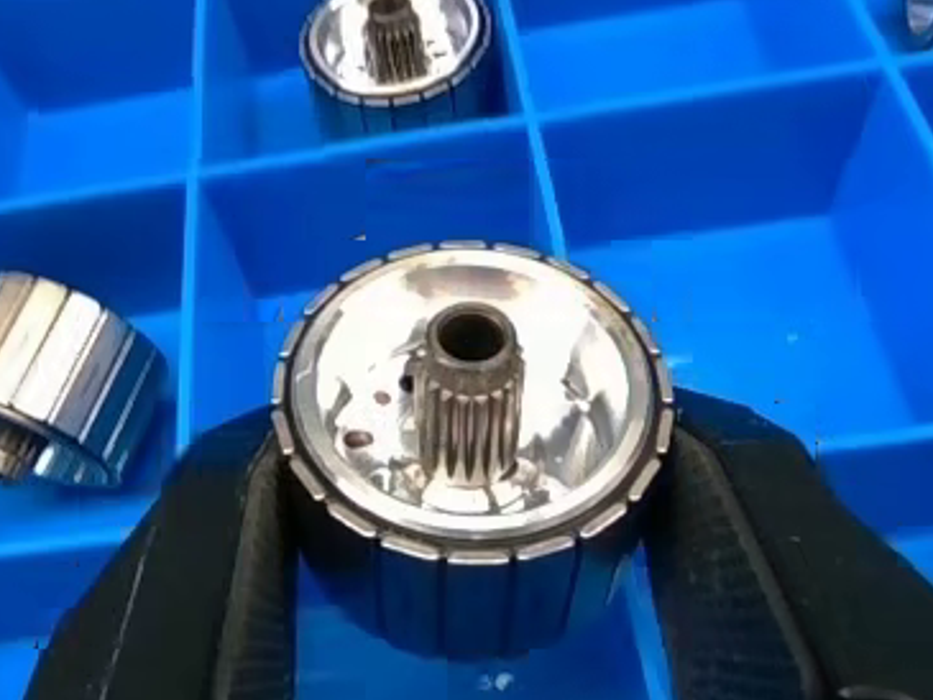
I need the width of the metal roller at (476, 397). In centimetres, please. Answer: Around 3.5 centimetres.
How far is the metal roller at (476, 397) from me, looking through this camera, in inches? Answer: Around 3.4 inches.
